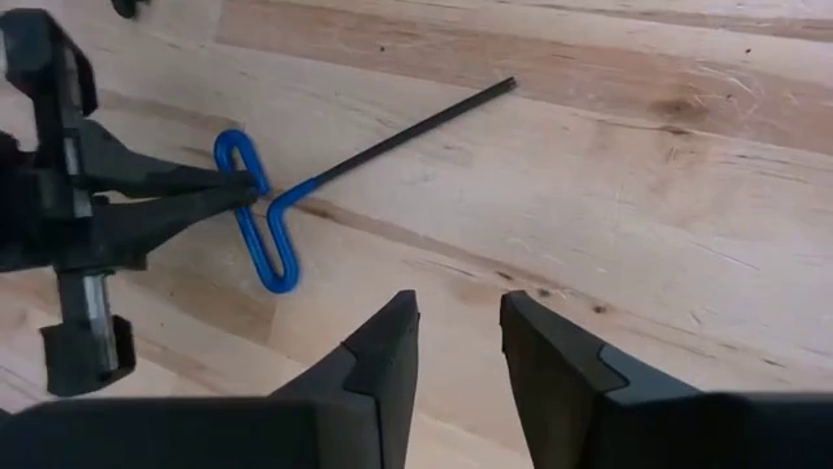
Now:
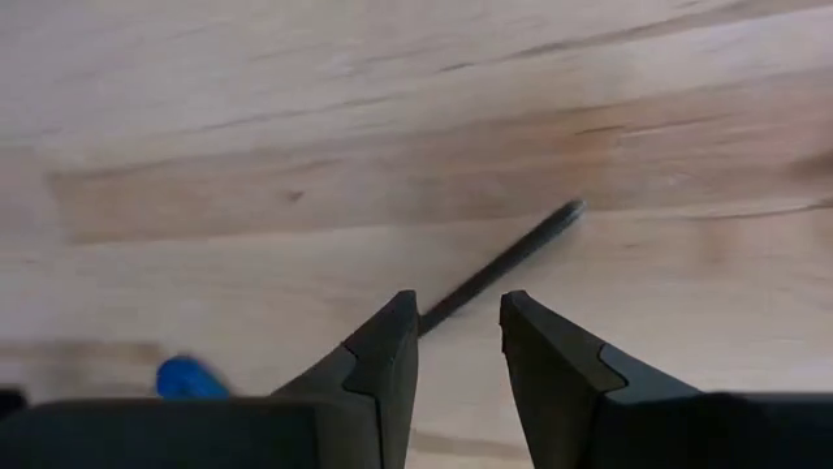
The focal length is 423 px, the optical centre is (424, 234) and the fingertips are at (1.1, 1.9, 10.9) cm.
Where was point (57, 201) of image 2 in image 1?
[224, 10]
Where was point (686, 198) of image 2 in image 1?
[596, 107]
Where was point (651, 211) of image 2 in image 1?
[576, 110]
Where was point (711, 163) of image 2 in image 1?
[614, 91]
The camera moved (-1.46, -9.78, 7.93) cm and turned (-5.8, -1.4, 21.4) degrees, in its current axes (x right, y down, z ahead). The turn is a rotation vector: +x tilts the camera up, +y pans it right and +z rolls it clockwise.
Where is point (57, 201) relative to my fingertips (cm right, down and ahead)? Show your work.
Same point in image 1: (224, 10)
Lens distortion: small
Without the rotation = (224, 10) rotated by (5.8, 1.4, -21.4) degrees = (148, 49)
Disparity in y = 49 - 201 = -152 px
Pixels from centre = 49 - 234 = -185 px
Depth = (focal length * move down - pixels from centre * move ahead) / disparity = (423 * (-9.78) - (-185) * 7.93) / (-152) = (-4136.94 - (-1467.05)) / (-152) = -2669.89 / (-152) = 17.6 cm
Right of the camera ~ -15.5 cm
Down from the camera ~ -1.4 cm
From the fingertips = (right, down, depth) - fingertips = (-15.5, -1.4, 17.6) - (1.1, 1.9, 10.9) = (-16.6, -3.3, 6.7) cm
Would closing now pinch that exact spot? no
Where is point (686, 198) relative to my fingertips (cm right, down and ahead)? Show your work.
Same point in image 1: (596, 107)
Lens distortion: small
Without the rotation = (596, 107) rotated by (5.8, 1.4, -21.4) degrees = (546, -2)
Disparity in y = -2 - 198 = -200 px
Pixels from centre = -2 - 234 = -236 px
Depth = (focal length * move down - pixels from centre * move ahead) / disparity = (423 * (-9.78) - (-236) * 7.93) / (-200) = (-4136.94 - (-1871.48)) / (-200) = -2265.46 / (-200) = 11.3 cm
Right of the camera = (x - centre x) * depth / focal length = (686 - 424) * 11.3 / 423 = 7.0 cm
Down from the camera = (y - centre y) * depth / focal length = (198 - 234) * 11.3 / 423 = -1.0 cm
From the fingertips = (right, down, depth) - fingertips = (7.0, -1.0, 11.3) - (1.1, 1.9, 10.9) = (5.9, -2.9, 0.4) cm
Would closing now pinch that exact spot? no
